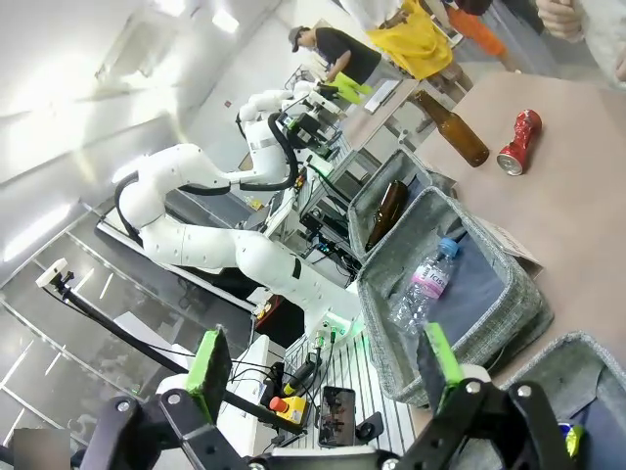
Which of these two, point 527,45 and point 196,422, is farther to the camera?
point 527,45

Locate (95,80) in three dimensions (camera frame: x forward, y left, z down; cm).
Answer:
(211.3, 163.5, -120.2)

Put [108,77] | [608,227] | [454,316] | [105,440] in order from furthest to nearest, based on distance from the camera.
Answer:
[108,77], [454,316], [608,227], [105,440]

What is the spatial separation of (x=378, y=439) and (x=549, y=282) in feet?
1.553

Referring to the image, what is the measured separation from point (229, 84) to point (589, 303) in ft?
16.306

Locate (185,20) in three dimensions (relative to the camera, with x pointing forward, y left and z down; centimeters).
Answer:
(259.6, 114.9, -197.4)

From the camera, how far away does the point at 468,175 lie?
2.264ft

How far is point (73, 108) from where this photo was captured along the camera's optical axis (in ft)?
6.850

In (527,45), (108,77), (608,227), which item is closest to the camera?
(608,227)

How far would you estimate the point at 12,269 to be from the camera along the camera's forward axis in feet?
9.245

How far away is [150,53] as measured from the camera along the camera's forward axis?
2530 mm

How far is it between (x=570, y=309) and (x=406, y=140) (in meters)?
2.028

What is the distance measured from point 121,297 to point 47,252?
1.085 metres

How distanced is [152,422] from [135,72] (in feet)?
10.700

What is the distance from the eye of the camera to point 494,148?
0.655 m

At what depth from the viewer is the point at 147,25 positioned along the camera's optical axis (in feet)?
7.143

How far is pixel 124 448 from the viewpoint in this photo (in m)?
0.075

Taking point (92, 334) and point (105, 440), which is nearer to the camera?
point (105, 440)

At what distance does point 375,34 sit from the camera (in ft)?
6.637

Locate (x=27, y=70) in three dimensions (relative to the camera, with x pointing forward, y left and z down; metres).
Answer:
(1.388, 1.646, -0.982)

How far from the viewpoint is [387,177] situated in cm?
90.8

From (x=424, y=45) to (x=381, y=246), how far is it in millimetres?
1931

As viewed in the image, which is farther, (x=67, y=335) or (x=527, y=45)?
(x=67, y=335)
